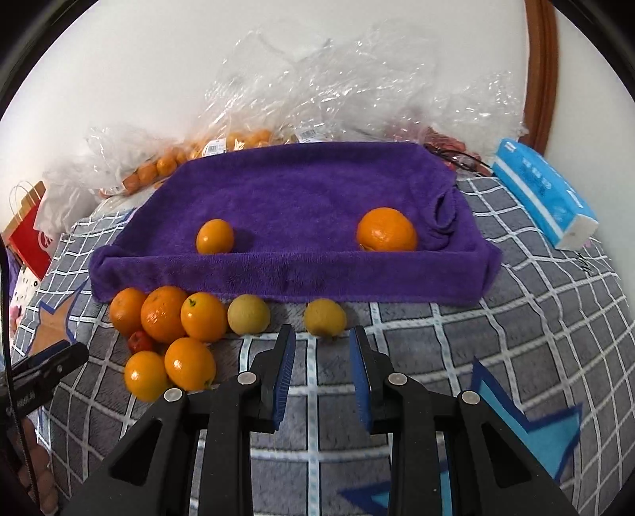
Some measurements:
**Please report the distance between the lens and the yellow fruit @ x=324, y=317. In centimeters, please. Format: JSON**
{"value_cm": 14.1}

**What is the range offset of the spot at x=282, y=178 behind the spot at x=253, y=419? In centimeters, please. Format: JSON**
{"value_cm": 21.9}

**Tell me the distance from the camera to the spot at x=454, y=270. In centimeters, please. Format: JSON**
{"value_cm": 14.2}

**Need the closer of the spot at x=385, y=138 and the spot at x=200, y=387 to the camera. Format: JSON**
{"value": "spot at x=200, y=387"}

